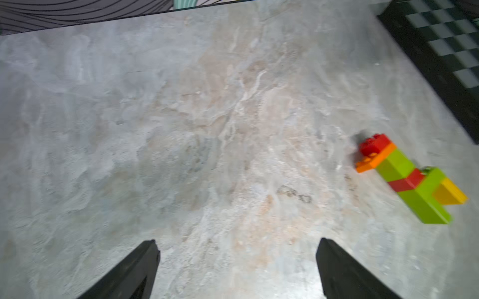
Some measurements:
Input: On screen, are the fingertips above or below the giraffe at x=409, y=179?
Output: below
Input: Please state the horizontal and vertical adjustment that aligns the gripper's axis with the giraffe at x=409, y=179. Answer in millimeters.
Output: 272 mm right and 66 mm down
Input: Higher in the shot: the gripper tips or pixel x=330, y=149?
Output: pixel x=330, y=149
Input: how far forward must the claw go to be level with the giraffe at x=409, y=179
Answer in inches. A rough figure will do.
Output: about 6 in
